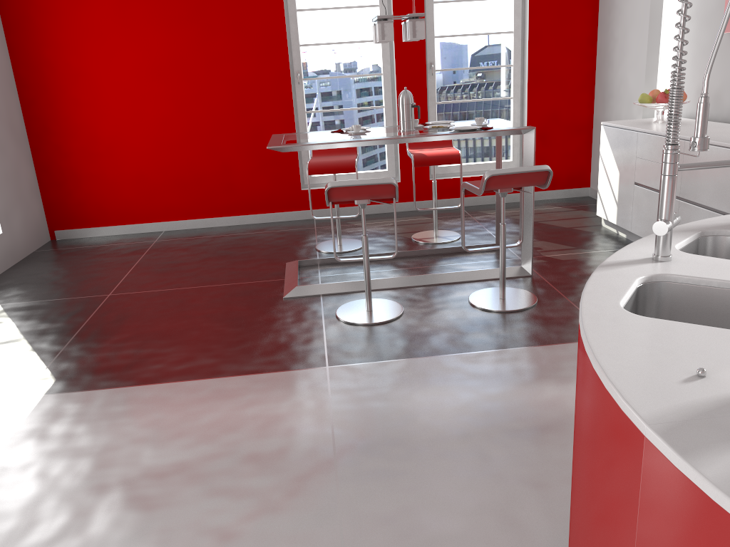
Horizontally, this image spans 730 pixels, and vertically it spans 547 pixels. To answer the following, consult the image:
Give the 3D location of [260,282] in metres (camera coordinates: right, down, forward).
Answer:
(-0.75, 0.06, 4.56)

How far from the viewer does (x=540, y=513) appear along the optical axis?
6.82 ft

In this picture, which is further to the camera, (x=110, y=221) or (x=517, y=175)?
(x=110, y=221)

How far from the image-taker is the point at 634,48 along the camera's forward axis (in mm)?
5474

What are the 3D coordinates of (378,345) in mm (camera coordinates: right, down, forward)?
(75, 390, 3405)

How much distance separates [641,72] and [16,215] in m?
5.56

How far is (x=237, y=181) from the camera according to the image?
6232mm

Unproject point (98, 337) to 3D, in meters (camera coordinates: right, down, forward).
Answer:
(-1.58, 0.38, 3.76)

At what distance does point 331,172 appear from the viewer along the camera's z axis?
4.97m

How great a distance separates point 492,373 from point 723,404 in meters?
2.02

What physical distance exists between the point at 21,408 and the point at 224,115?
3734 mm

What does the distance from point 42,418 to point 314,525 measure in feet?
5.04

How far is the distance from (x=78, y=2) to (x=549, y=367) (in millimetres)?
5164

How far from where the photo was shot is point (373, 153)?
21.0ft

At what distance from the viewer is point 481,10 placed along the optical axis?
19.9ft

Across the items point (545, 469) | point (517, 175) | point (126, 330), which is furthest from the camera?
point (126, 330)

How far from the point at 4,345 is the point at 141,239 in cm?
240

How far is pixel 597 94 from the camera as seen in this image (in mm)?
6238

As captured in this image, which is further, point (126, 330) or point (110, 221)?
point (110, 221)

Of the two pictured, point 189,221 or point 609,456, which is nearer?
point 609,456

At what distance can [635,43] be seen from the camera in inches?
215

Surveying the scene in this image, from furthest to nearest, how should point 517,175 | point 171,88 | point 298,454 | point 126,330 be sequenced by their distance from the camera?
1. point 171,88
2. point 126,330
3. point 517,175
4. point 298,454

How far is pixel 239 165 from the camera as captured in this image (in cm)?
619
